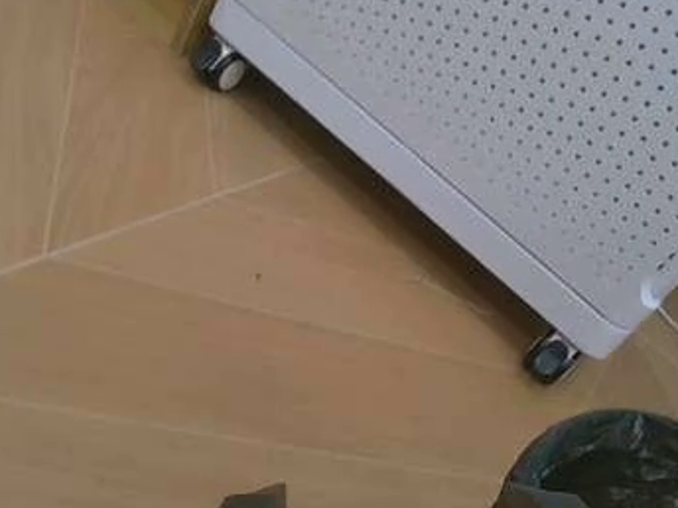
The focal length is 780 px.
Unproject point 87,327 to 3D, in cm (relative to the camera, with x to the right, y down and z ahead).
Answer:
(-17.9, 5.3, 55.5)

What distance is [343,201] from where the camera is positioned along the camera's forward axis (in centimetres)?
85.2

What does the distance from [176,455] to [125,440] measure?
35 millimetres

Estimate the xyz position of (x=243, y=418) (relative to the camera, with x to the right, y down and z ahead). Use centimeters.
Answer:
(-7.0, 12.0, 56.0)

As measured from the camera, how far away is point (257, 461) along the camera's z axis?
537mm

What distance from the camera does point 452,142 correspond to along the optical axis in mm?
760

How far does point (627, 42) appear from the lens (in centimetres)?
65.5

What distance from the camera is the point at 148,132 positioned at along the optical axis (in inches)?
30.36

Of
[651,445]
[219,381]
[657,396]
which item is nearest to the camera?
[651,445]

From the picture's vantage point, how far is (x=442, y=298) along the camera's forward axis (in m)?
0.809

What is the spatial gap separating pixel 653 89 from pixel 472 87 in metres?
0.161

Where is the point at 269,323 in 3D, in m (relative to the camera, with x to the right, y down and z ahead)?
(-0.059, 0.059, 0.652)

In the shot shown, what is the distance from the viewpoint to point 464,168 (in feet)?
2.497

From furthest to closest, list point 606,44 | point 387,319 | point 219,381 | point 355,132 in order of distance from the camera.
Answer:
1. point 355,132
2. point 387,319
3. point 606,44
4. point 219,381

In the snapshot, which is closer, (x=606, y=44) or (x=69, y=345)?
(x=69, y=345)

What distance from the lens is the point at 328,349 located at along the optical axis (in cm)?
66.1

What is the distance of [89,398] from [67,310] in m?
0.078

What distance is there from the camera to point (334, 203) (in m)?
0.839

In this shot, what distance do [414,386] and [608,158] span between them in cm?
26.4

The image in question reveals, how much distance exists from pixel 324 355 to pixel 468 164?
24.2cm

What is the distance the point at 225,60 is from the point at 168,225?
0.259 m

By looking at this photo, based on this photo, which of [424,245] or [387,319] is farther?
[424,245]

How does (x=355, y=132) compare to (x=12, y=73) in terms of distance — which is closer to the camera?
(x=12, y=73)
